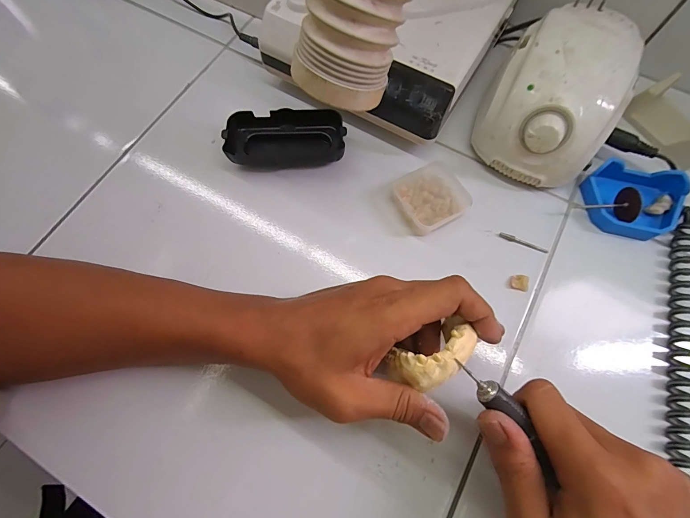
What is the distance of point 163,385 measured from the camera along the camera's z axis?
258 millimetres

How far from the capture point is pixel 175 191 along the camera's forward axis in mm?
311

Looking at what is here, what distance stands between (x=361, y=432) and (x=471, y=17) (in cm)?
36.2

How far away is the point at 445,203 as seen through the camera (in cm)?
29.8

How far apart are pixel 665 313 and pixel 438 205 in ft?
0.68

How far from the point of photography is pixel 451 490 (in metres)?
0.24

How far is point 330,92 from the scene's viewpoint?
19.7 centimetres

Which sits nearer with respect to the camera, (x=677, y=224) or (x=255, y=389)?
(x=255, y=389)

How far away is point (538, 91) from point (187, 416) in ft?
1.23

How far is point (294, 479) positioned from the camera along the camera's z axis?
245 millimetres

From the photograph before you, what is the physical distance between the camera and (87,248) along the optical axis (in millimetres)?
302

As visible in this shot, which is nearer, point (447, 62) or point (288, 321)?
point (288, 321)

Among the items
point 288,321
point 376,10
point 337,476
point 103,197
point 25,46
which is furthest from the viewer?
point 25,46

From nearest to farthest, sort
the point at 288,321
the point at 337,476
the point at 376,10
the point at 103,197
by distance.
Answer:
the point at 376,10
the point at 288,321
the point at 337,476
the point at 103,197

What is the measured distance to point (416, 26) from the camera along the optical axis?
0.946 ft

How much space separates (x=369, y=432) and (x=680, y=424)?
0.741ft

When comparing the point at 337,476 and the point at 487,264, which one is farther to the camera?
the point at 487,264

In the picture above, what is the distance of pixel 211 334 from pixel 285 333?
0.156 ft

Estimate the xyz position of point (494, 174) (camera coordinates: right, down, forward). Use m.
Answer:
(0.147, -0.083, 0.323)

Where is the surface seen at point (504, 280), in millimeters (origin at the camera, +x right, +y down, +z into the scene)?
(138, 18, 286)

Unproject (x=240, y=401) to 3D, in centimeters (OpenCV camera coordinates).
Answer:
(-8.1, 11.1, 25.9)

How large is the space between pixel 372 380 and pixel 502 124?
0.24 meters

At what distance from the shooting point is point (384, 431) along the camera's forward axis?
9.82 inches
